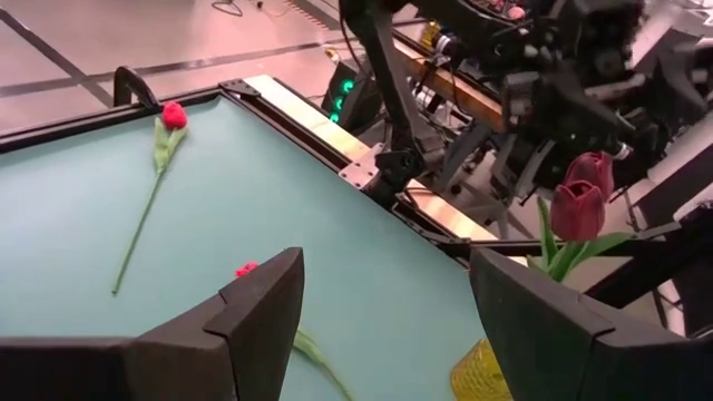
Depth reading at point column 259, row 17? I need it in centimeters. Leave out the unit. 353
i need the depth for point column 334, row 204
I need it in centimeters. Leave out the unit. 60
What's the distance to point column 50, row 316 from the camera position? I need it in centimeters. Leave out the unit. 33
Distance from camera to point column 255, row 46 minus distance to point column 455, row 371: what is it? I need it in centimeters. Leave out the unit. 259
Tell me the distance between the camera and point column 255, row 203. I need it in centimeters. Leave out the unit. 54
